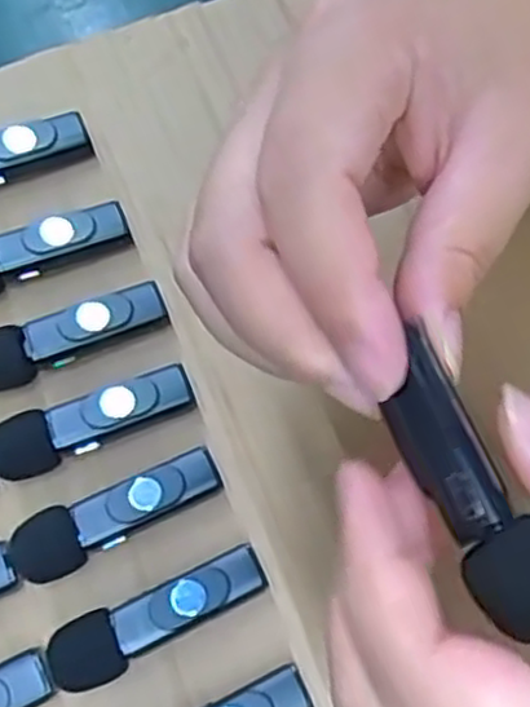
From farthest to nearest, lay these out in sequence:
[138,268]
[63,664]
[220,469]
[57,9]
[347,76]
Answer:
[57,9] > [138,268] > [220,469] > [63,664] > [347,76]

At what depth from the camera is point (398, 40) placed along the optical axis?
0.175 metres

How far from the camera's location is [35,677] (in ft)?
0.835

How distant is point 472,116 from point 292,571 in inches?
5.63

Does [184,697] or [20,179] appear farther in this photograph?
[20,179]

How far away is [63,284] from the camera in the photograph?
0.311 m

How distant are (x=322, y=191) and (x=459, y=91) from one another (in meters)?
0.047

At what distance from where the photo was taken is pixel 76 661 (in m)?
0.255

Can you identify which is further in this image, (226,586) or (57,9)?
(57,9)

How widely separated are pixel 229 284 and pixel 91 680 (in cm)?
13.5

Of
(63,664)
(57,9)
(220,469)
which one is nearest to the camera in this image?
(63,664)

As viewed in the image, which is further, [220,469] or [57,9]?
[57,9]

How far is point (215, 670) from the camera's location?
0.263 meters

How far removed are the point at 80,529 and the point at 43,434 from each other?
0.032 metres

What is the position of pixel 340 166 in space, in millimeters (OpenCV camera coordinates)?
(15, -35, 162)

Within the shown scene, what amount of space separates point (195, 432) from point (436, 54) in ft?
0.499

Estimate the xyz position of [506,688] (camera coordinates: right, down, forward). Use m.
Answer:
(0.042, 0.057, 0.147)

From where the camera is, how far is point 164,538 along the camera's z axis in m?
0.276

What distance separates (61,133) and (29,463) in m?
0.118

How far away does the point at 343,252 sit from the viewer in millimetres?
163

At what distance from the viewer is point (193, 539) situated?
27.6cm

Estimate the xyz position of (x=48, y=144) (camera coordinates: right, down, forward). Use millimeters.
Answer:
(-75, -74, 315)

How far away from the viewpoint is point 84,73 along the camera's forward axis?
1.118ft
